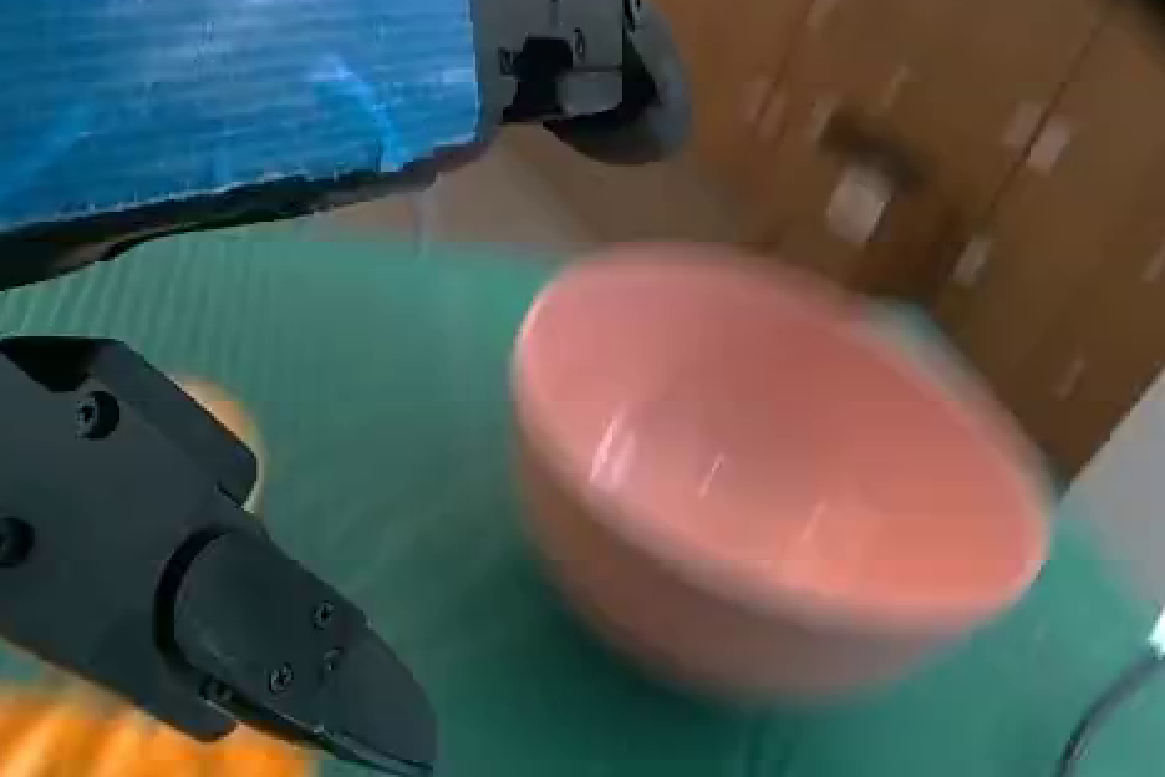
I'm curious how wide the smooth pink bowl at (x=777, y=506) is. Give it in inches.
Maybe 6.4 in.
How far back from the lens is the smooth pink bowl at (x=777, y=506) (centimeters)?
Estimated at 40.4 cm.
